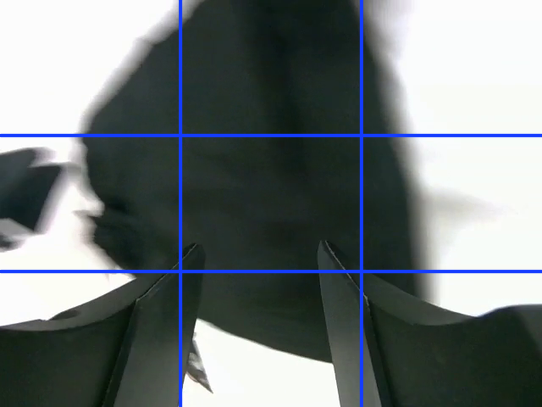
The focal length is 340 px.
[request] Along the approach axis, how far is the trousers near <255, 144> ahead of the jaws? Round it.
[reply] 3 inches
